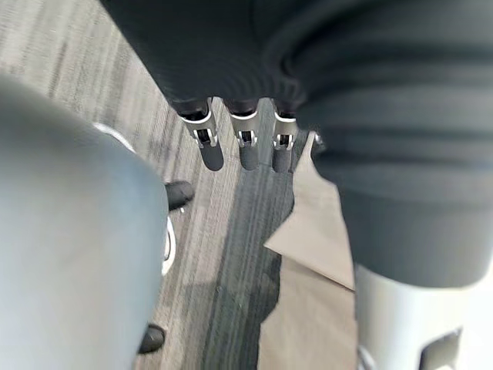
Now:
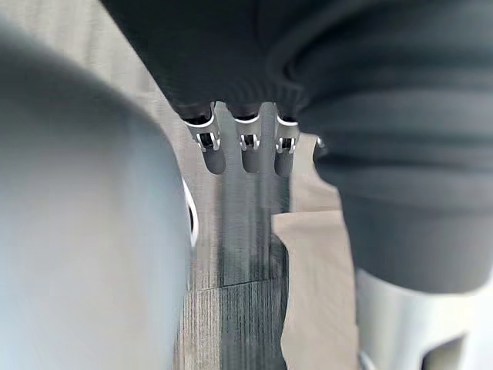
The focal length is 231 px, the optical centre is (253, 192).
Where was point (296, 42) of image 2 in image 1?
on the gripper
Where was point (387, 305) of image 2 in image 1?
on the gripper
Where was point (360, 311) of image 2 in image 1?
on the gripper
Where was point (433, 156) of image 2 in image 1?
on the gripper
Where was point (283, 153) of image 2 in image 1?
on the gripper
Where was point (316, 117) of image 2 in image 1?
on the gripper
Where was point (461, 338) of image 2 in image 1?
on the gripper
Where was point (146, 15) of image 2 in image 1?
on the gripper
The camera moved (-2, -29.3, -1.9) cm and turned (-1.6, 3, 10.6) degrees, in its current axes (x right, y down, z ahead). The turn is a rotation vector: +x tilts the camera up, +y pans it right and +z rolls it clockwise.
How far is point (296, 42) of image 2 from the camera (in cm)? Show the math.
In image 1: it moves with the camera, so can't triangulate
Estimated depth: about 4.7 cm
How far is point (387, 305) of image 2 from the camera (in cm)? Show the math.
In image 1: it moves with the camera, so can't triangulate
Estimated depth: about 5.3 cm
